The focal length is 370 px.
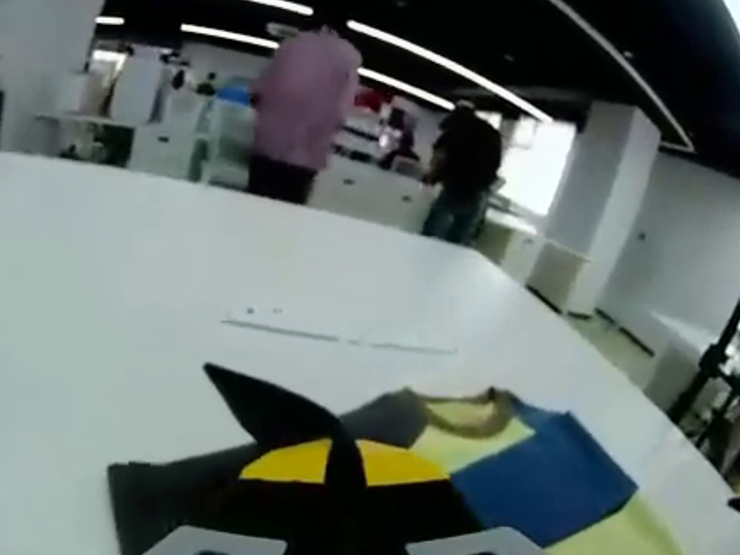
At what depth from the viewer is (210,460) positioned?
0.21 m

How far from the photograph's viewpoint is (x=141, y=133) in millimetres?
1754

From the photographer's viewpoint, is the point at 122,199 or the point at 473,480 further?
the point at 122,199

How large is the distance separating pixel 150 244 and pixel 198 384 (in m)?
0.29

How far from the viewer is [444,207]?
2.36 metres

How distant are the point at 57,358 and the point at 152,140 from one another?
6.711 ft

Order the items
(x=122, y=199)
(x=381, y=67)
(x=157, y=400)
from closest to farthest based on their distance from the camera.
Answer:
(x=157, y=400) < (x=122, y=199) < (x=381, y=67)

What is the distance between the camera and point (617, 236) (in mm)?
3843

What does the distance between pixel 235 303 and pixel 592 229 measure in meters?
4.38

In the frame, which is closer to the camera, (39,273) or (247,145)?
(39,273)

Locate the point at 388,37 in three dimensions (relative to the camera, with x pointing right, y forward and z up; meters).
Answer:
(0.302, 4.269, 3.195)

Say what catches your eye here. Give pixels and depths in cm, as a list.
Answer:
- thin pale strip (335,337): 41.6 cm
- shirt (538,478): 28.2 cm

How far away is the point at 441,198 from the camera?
2399 mm

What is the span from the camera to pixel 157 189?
0.71 m

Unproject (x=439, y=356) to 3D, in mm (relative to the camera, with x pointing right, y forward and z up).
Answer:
(88, 455, -98)

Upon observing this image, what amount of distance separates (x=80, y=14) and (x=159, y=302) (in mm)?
3093

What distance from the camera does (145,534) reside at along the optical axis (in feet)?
0.46

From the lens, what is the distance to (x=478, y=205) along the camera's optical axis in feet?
7.55
